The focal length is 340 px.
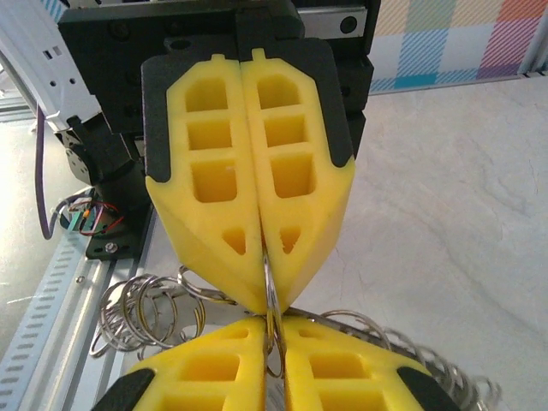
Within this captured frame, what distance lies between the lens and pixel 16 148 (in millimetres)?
622

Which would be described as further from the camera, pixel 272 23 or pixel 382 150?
pixel 382 150

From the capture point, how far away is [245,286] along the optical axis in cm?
7.4

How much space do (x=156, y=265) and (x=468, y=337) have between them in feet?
1.11

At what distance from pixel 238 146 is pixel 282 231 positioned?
0.02 meters

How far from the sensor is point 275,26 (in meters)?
0.10

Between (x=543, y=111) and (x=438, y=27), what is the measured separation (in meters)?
0.24

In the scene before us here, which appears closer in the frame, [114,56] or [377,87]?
[114,56]

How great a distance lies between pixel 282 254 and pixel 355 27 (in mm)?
91

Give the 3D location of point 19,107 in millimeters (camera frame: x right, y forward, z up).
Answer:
(-561, 745, 222)

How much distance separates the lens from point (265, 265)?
0.07m

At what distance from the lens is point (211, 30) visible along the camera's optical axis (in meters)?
0.10

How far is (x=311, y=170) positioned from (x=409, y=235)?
35.5 cm

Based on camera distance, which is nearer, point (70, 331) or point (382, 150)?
point (70, 331)

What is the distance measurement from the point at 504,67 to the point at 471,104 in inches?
8.75

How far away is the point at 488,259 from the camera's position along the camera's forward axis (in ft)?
1.20

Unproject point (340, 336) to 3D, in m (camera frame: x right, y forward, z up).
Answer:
(0.016, 0.076, -0.029)

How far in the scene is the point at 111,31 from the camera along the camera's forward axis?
0.10m

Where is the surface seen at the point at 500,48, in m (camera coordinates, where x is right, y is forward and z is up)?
(0.467, 0.675, 0.321)

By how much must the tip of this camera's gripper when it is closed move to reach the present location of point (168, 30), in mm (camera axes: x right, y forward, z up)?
(-32, 7, 88)

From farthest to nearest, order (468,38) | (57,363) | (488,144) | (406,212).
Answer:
(468,38) > (488,144) > (406,212) > (57,363)

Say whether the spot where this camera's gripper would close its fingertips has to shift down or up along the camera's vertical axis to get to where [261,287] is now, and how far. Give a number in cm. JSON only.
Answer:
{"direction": "up", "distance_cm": 1.8}

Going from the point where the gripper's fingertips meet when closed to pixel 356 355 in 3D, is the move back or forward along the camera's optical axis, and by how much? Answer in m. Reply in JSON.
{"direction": "back", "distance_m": 0.023}

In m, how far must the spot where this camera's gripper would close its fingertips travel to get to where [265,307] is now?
0.02

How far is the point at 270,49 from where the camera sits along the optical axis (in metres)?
0.09

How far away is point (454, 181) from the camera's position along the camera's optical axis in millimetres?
453

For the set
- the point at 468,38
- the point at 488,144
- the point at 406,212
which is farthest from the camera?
the point at 468,38
